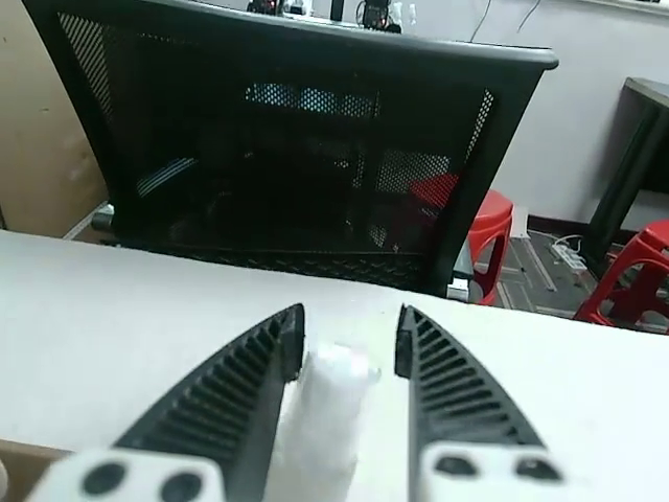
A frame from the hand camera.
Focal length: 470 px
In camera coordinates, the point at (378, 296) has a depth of 392 millimetres.
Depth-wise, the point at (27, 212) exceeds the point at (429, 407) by 759 millimetres.
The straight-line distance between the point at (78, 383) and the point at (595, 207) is 2153 millimetres.
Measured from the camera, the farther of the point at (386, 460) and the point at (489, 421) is the point at (386, 460).
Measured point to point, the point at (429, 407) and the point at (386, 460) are 194 millimetres apart.
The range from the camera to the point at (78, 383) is 283 millimetres.
